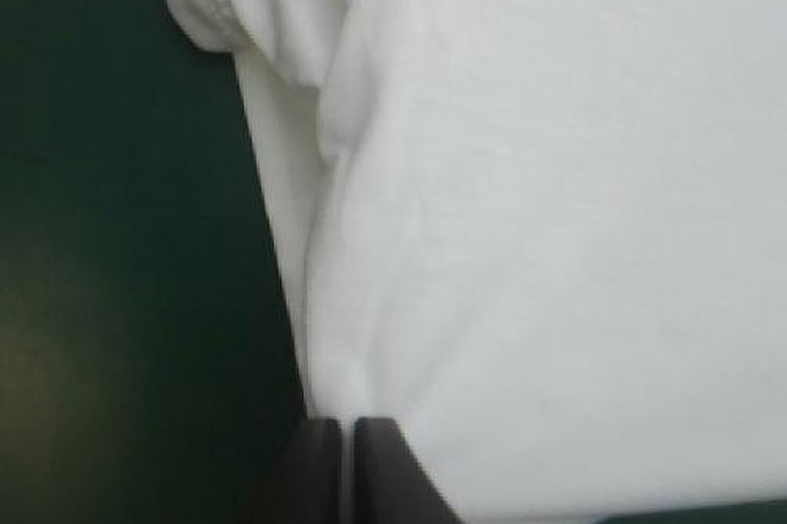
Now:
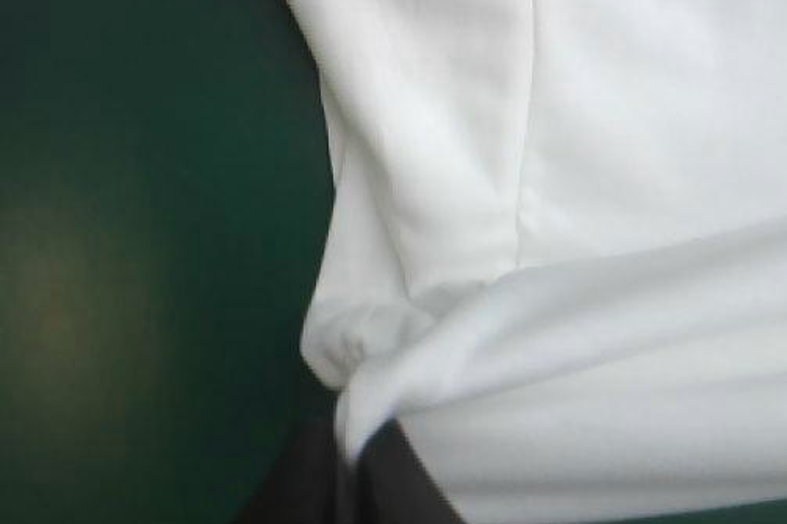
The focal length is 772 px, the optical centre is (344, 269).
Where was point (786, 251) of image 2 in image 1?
out of view
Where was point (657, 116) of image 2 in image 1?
out of view
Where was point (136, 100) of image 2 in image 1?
out of view
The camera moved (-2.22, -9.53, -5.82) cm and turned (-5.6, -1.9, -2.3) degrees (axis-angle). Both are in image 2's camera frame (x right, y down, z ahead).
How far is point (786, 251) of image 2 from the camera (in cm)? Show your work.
In image 1: out of view, so can't triangulate
Depth ~ 21.3 cm
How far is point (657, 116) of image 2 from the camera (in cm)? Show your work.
In image 1: out of view, so can't triangulate
Depth ~ 21.5 cm
